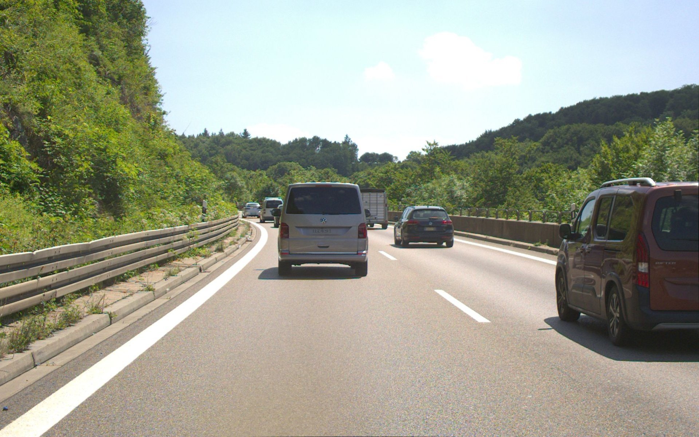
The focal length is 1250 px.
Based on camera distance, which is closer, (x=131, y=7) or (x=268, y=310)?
(x=268, y=310)

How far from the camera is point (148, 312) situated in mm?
17184

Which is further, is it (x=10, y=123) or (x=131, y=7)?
(x=131, y=7)

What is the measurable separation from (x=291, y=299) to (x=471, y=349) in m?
6.81

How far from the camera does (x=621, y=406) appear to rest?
9563 mm

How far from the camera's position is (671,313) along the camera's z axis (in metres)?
12.1

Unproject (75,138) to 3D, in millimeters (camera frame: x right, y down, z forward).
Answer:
(-6569, -1802, 30181)

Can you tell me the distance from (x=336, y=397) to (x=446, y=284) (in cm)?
1410

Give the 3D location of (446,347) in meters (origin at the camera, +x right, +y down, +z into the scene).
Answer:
(1.06, 1.41, 13.21)

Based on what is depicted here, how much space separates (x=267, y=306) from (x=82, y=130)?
42.1 ft

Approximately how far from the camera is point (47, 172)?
1151 inches

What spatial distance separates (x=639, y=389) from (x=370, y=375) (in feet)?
7.67

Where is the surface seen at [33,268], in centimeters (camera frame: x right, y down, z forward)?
(-356, 61, 1413)

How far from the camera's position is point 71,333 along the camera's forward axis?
13.3 m

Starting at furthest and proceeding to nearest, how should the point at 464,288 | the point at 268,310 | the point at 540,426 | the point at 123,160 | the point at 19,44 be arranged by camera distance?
the point at 123,160 → the point at 19,44 → the point at 464,288 → the point at 268,310 → the point at 540,426

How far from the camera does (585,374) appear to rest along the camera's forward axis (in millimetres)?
11199

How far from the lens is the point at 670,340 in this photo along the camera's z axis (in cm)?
1229

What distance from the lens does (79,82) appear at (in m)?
34.3

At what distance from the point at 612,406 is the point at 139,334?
6541 mm

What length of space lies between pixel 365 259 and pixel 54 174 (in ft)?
23.5

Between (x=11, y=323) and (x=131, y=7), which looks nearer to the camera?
(x=11, y=323)

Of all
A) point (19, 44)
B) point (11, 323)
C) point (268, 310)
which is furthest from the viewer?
point (19, 44)

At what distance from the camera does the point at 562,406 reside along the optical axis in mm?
9359
